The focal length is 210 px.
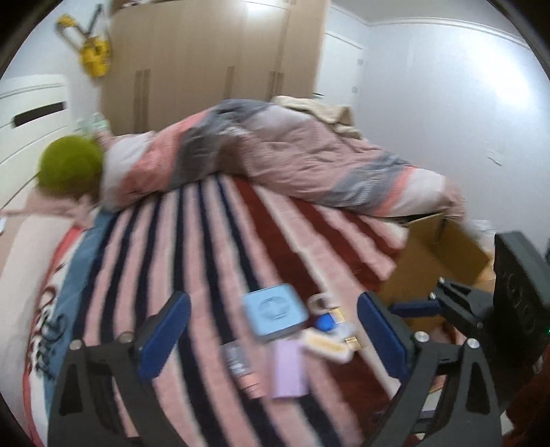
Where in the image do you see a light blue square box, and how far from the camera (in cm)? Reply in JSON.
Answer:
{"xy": [275, 315], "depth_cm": 30.2}

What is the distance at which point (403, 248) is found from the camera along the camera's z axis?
290mm

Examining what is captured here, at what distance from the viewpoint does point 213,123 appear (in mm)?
630

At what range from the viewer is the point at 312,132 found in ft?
2.569

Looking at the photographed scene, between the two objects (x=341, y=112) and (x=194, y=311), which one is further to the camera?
(x=341, y=112)

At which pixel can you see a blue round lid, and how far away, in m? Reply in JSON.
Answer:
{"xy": [325, 324], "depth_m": 0.314}

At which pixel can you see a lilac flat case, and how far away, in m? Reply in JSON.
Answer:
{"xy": [288, 370], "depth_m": 0.234}

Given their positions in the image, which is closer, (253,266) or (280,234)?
(253,266)

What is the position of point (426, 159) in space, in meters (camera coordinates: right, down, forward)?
(1.668, -0.802, 1.755)

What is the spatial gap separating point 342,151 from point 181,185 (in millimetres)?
698

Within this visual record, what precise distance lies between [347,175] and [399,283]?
0.472 meters

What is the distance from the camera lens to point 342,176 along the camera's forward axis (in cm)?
68.0

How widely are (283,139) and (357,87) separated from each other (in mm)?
2748

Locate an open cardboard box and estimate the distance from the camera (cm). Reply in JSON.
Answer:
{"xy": [437, 261], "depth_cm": 21.9}

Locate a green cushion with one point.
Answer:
[70, 169]

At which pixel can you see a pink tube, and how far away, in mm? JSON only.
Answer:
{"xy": [241, 364], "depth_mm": 239}

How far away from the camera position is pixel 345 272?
1.394ft

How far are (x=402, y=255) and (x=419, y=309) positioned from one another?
16.8cm

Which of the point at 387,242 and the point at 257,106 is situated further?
the point at 257,106

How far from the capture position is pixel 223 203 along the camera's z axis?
0.623 m

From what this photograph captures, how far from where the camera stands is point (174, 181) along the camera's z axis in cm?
63.2

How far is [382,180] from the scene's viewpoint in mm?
647

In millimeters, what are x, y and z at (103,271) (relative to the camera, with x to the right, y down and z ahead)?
(-354, 81, 328)
